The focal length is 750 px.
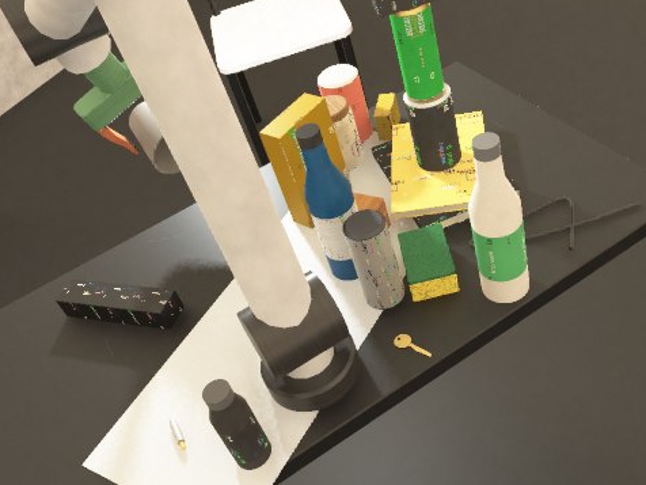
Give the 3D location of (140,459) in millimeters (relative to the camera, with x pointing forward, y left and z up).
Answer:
(894, 214, -255)

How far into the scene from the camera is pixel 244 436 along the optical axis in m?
0.804

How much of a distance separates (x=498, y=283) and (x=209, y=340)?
38.7 centimetres

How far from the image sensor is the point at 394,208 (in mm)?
1048

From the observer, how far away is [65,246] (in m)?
2.645

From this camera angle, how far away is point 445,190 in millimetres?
1046

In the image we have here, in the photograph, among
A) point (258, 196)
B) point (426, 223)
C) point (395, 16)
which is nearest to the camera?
point (258, 196)

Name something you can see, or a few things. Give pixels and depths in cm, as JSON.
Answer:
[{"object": "can", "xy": [434, 132], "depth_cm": 102.5}, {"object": "box", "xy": [386, 116], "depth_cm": 118.3}, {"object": "bottle", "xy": [236, 425], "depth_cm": 78.8}]

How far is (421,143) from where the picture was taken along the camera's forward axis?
1047 mm

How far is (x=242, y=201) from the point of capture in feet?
2.332

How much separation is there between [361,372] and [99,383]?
35.4 centimetres

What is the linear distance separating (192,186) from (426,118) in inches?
16.48

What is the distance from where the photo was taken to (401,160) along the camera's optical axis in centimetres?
112.1

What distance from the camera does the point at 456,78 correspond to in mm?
1298

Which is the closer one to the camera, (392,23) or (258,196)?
(258,196)

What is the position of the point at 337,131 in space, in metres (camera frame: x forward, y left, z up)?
(1.125, -0.022, 0.168)

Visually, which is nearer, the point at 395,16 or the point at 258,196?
the point at 258,196

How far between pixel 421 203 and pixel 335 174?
0.179 metres
